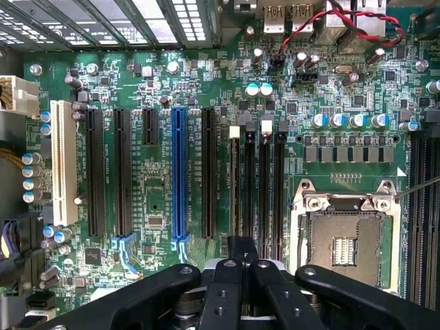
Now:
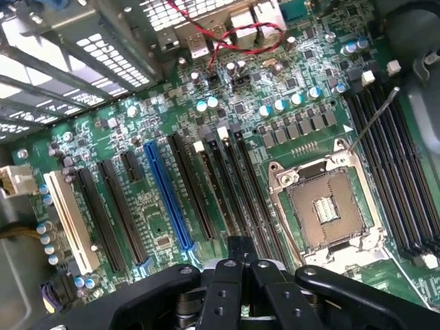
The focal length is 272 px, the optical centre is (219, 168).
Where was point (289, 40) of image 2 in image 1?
[377, 51]
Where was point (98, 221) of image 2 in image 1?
[92, 173]
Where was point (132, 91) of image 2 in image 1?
[181, 45]
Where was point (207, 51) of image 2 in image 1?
[282, 30]
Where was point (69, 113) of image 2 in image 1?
[103, 44]
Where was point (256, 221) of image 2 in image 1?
[264, 236]
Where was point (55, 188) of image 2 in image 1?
[58, 120]
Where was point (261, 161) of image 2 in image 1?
[294, 173]
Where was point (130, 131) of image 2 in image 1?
[162, 88]
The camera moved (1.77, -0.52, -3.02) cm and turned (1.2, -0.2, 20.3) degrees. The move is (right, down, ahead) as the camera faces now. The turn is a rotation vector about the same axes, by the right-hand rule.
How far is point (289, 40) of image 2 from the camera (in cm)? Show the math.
Same point in image 1: (377, 51)
Lens distortion: small
With the camera's turn undone = (377, 51) rotated by (-1.2, 0.2, -20.3) degrees = (328, 10)
Shift in x = 328 - 289 = 39 px
Pixels from centre = 328 - 219 = 109 px
Depth = (focal length * move right - pixels from centre * move ahead) / shift = (272 * 1.77 - 109 * (-3.02)) / 39 = (481.44 - (-329.18)) / 39 = 810.62 / 39 = 20.8 cm
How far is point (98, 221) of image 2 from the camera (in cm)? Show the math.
Same point in image 1: (92, 173)
Lens distortion: small
With the camera's turn undone = (92, 173) rotated by (-1.2, 0.2, -20.3) degrees = (103, 222)
Shift in x = 103 - 98 = 5 px, too small to triangulate
Depth ≈ 21.8 cm
